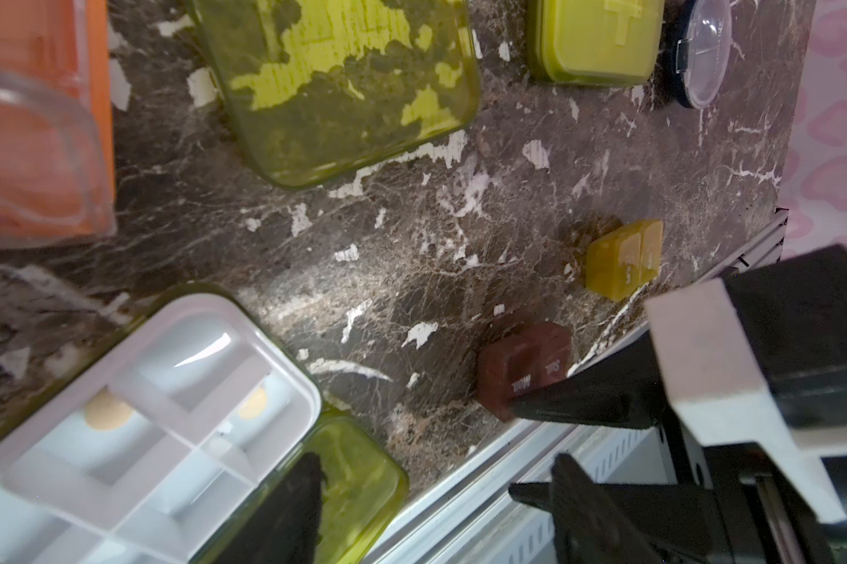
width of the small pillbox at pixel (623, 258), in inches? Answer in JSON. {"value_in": 2.6}
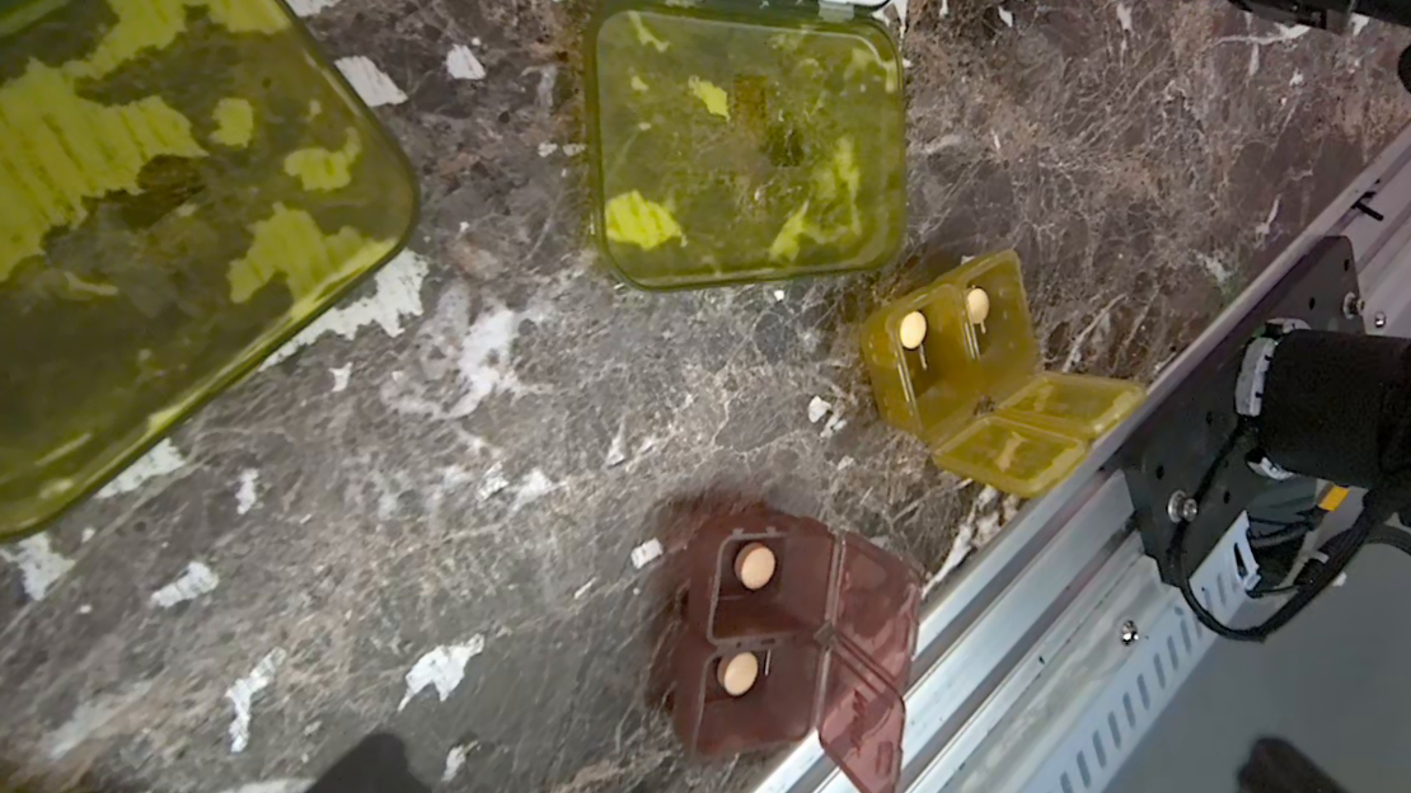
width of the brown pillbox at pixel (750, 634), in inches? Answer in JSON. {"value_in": 2.8}
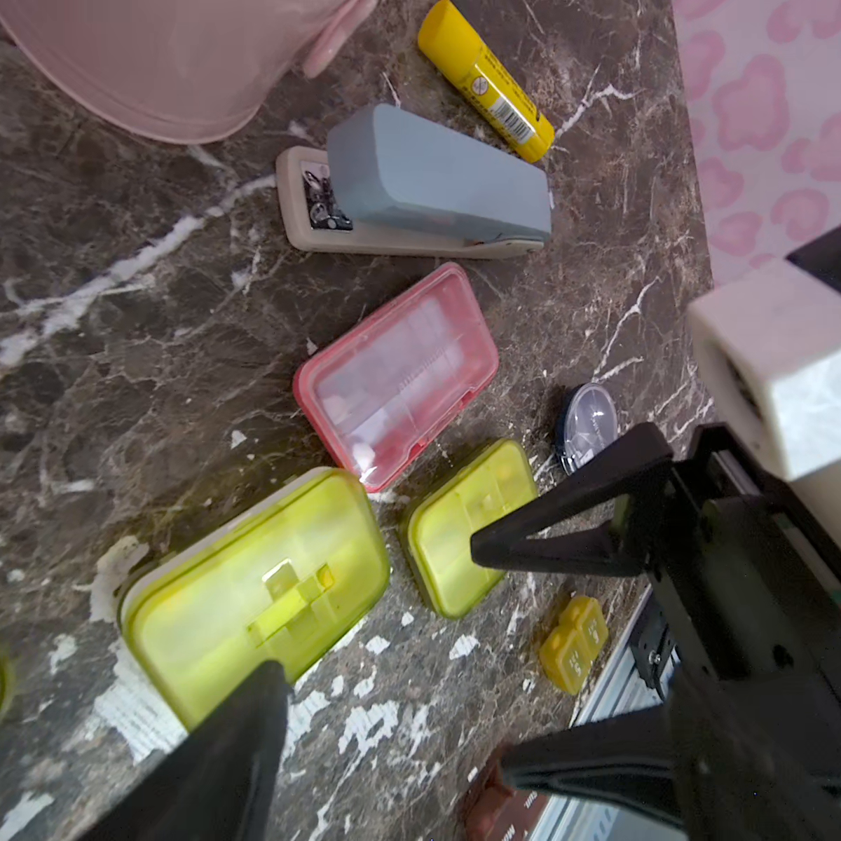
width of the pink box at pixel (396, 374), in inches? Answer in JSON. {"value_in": 2.7}
